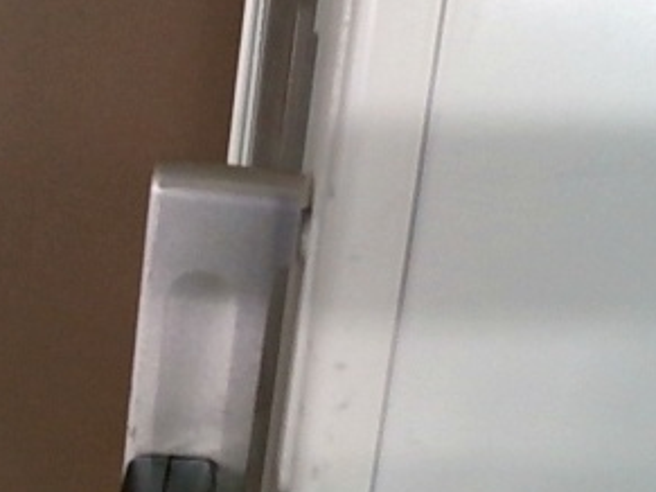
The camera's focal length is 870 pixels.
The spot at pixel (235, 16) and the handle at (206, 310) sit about 0.201 metres from each other.
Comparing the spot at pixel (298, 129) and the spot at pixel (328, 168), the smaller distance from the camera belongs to the spot at pixel (328, 168).
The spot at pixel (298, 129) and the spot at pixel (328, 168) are 0.058 metres apart.
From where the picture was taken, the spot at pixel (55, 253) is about 0.330 metres away.
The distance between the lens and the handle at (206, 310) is 0.147 metres.
